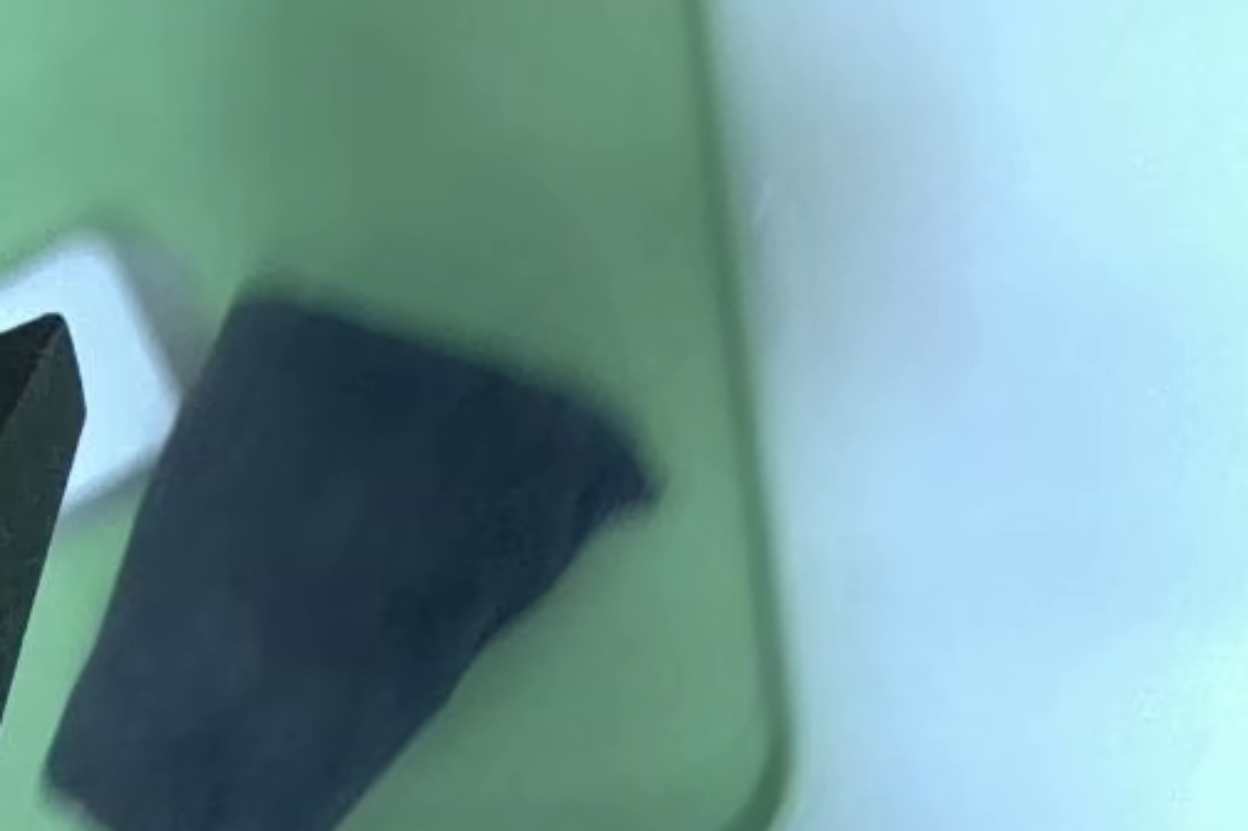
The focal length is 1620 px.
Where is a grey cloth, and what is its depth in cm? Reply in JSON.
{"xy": [385, 492], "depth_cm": 29.4}
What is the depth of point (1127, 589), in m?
0.307
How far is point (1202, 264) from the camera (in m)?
0.303
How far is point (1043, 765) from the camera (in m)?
0.313
